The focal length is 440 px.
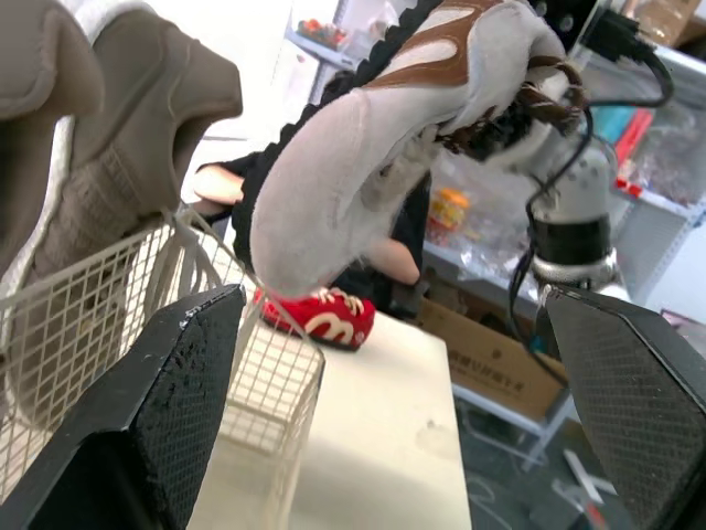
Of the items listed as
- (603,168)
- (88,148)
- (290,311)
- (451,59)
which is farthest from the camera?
(290,311)

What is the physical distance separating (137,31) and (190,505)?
0.776 ft

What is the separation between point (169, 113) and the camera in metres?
0.232

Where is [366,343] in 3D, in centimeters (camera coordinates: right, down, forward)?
(2.0, 12.2, 64.7)

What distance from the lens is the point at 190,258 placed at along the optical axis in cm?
26.1

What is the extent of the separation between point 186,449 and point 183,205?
9.28 inches

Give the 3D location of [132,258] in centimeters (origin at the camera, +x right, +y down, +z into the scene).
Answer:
(-13.2, -0.2, 25.9)

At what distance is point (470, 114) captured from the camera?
174 mm

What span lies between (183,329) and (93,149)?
0.200 metres

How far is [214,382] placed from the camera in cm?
8.3

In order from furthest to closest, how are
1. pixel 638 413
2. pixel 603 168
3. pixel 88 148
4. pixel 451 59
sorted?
pixel 603 168 > pixel 88 148 > pixel 451 59 > pixel 638 413

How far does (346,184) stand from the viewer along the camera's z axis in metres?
0.144

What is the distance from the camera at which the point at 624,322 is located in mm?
71

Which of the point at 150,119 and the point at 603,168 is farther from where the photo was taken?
the point at 603,168

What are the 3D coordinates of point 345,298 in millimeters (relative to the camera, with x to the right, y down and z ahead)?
(-11, 52, 615)

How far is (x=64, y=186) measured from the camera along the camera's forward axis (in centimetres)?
22.9

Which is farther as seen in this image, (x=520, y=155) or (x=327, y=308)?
(x=327, y=308)

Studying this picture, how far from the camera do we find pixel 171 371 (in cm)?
6.5

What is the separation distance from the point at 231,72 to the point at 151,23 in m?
0.046

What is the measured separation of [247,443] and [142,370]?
0.355m

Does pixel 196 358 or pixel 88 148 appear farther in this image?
pixel 88 148

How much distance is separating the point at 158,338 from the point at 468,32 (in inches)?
6.16

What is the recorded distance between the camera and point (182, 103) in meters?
0.235
